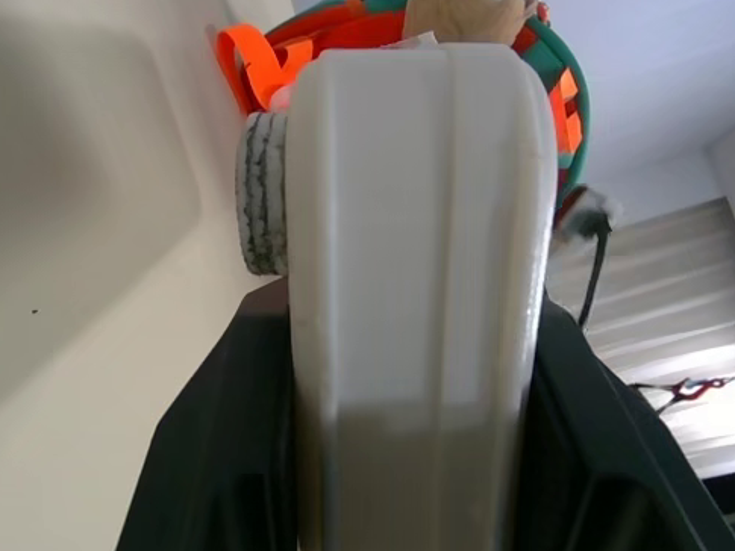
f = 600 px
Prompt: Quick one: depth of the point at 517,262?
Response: 0.064 m

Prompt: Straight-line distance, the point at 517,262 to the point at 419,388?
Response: 0.017 m

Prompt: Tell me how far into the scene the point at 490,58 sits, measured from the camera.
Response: 0.066 m

